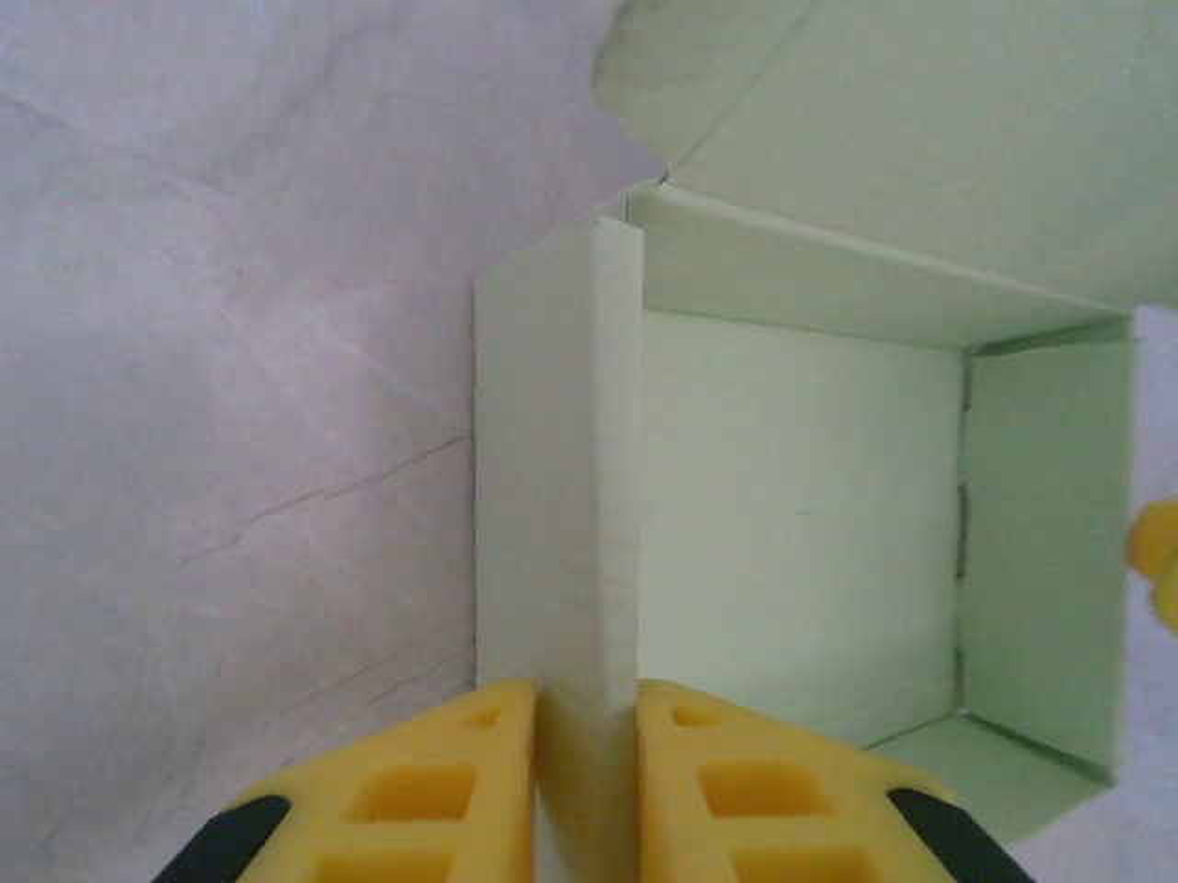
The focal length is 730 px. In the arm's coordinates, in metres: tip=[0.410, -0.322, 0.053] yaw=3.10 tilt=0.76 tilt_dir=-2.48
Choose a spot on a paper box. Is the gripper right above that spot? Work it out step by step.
Paper box: at (803, 473)
Spot straight below the gripper: (584, 717)
Gap right in the image: about 0.077 m
Gap up in the image: about 0.028 m
Image right, in the arm's axes = (cos(yaw), sin(yaw)) = (cos(3.10), sin(3.10)) = (-0.999, 0.042)
Image up, in the arm's axes = (-sin(yaw), cos(yaw)) = (-0.042, -0.999)
Move = gap right * image right + gap up * image up = 0.077 * (-0.999, 0.042) + 0.028 * (-0.042, -0.999) = (-0.078, -0.025) m
Goal = tip + move = (0.410, -0.322) + (-0.078, -0.025) = (0.332, -0.347) m
Length of the move = sqrt((-0.078)^2 + (-0.025)^2) = 0.082 m
Lined up (within 0.02 m)? 0.082 >= 0.02, so no
